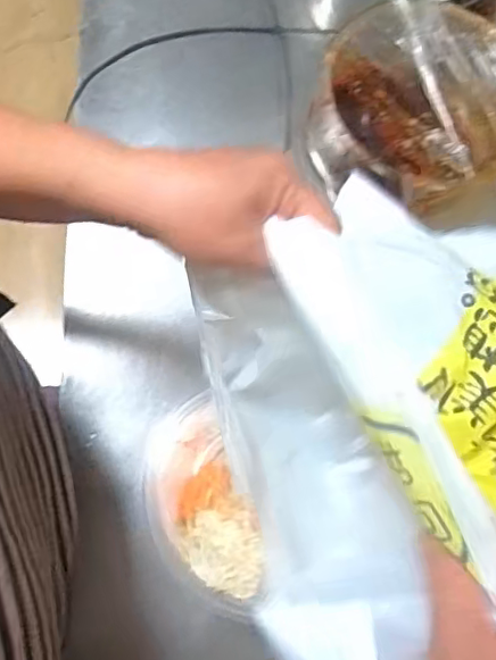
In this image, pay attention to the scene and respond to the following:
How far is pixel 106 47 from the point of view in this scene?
0.618 m

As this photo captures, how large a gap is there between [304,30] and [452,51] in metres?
0.161

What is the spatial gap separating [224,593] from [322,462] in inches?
4.87

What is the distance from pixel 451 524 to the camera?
0.984 ft

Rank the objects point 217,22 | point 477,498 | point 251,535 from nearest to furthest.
point 477,498 → point 251,535 → point 217,22

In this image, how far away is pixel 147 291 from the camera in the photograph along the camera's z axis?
1.997 ft

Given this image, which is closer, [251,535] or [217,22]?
[251,535]

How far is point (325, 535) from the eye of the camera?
0.424 m

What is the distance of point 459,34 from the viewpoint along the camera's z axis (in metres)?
0.576

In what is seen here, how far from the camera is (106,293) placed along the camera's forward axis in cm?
59.5

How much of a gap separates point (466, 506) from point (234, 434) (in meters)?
0.131

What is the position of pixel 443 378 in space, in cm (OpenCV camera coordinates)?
(8.3, 1.9, 30.9)

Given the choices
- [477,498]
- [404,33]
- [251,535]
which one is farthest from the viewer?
[404,33]

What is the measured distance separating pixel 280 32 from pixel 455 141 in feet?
0.764

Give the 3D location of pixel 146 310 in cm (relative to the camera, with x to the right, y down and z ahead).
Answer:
(-10.2, -2.1, 60.1)

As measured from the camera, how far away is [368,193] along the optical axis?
379 mm

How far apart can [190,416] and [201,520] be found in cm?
7.6

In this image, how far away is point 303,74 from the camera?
0.662 meters

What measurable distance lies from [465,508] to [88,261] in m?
0.412

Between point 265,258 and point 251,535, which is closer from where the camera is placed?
point 265,258

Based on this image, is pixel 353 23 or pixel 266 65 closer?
pixel 353 23

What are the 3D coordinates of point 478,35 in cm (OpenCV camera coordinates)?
(19.5, -26.2, 58.0)

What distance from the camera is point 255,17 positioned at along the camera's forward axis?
0.653m
